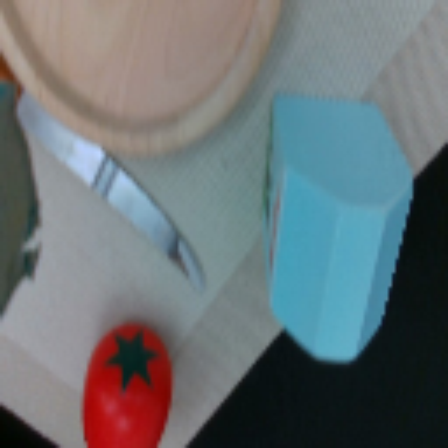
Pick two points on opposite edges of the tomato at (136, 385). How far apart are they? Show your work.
Real size ≈ 4.1 cm
Edges: (85, 385), (169, 385)
Size in pixels = 169 − 85 = 84 px
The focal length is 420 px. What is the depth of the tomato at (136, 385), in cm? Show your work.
Distance from the camera = focal length × real size / size in pixels = 420 × 4.1 / 84 = 20.5 cm
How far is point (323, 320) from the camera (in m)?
0.152
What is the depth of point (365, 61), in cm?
18.2
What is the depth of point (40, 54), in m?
0.177
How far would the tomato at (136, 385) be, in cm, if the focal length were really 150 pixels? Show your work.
Distance from the camera = focal length × real size / size in pixels = 150 × 4.1 / 84 = 7.3 cm
